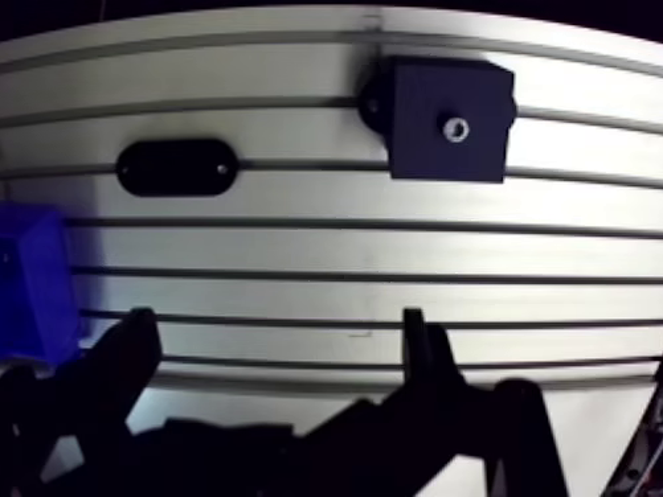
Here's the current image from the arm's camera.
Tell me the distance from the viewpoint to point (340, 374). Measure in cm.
48.5 cm

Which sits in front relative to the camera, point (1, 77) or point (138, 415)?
point (1, 77)

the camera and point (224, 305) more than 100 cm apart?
no

